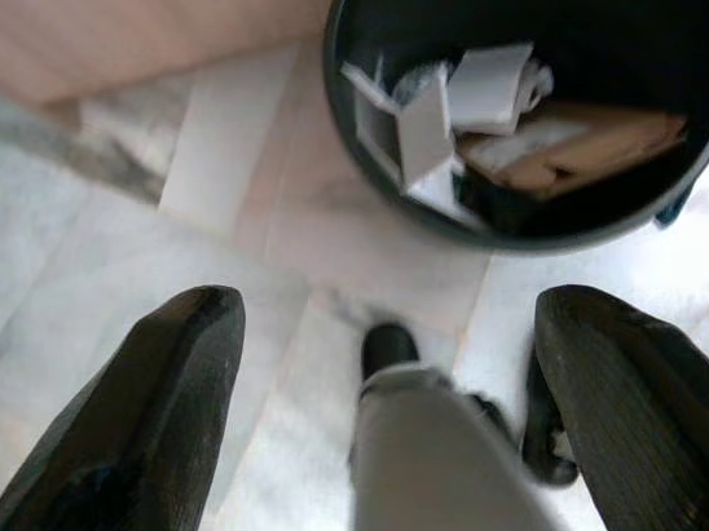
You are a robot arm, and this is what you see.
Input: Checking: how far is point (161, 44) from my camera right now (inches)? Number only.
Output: 21.0
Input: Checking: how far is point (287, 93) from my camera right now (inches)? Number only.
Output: 25.9
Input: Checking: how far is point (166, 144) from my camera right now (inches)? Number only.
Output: 26.4
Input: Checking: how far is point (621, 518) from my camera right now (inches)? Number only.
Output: 3.0
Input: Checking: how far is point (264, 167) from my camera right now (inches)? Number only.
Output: 25.8
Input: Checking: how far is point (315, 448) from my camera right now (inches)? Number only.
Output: 24.5
